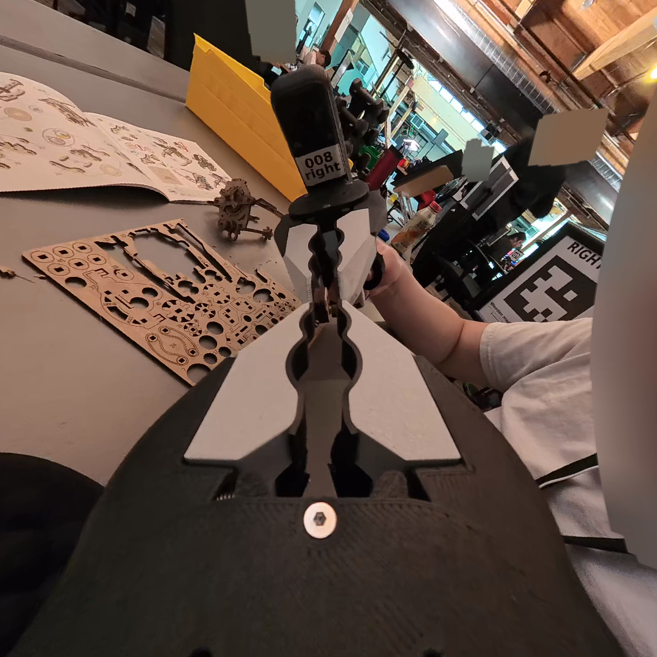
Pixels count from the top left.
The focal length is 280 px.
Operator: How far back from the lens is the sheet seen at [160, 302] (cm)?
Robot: 20.6 cm
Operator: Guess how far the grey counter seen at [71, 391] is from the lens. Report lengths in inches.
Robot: 5.6 in
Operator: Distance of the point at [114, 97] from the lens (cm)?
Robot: 37.2 cm
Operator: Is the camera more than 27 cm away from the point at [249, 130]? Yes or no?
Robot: yes
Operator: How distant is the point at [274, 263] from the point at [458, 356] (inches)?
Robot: 12.1 in
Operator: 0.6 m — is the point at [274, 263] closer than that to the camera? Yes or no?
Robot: yes
